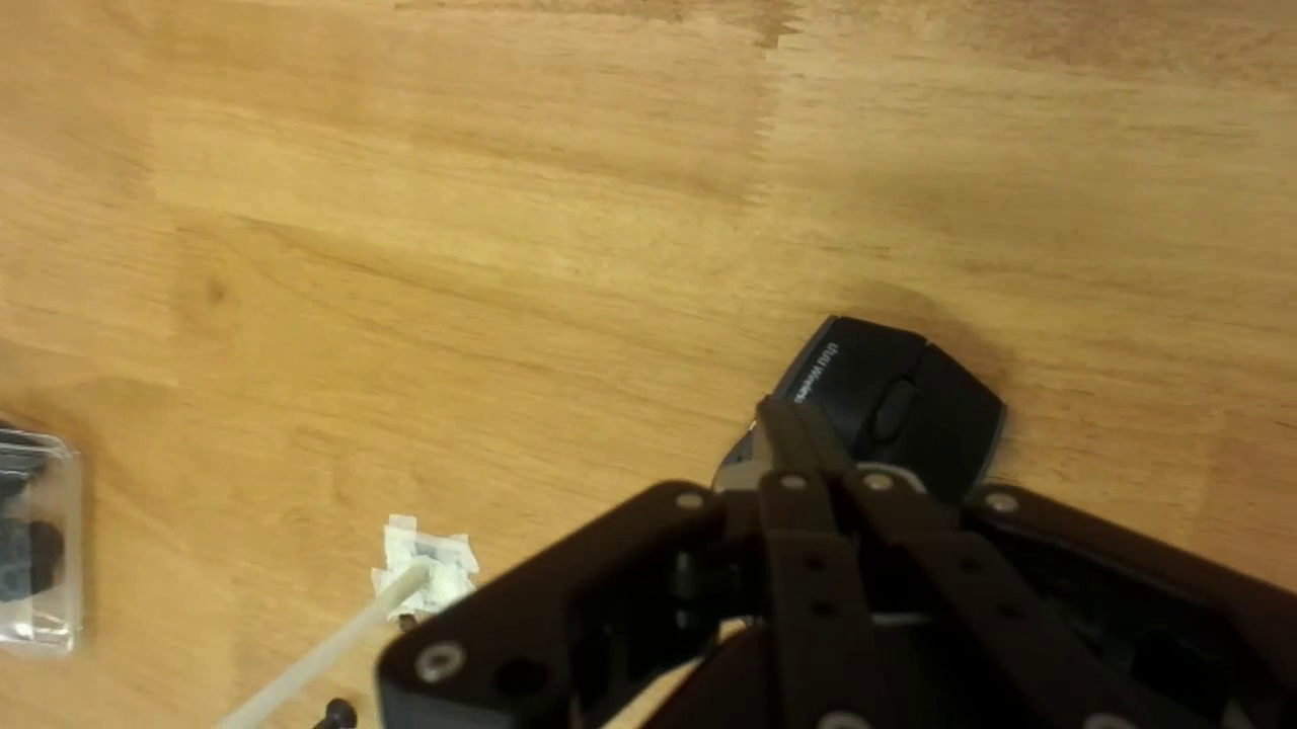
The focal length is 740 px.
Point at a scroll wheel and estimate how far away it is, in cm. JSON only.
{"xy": [903, 393], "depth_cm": 19.2}
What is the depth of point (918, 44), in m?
0.201
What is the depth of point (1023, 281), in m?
0.202
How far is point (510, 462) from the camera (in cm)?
26.6
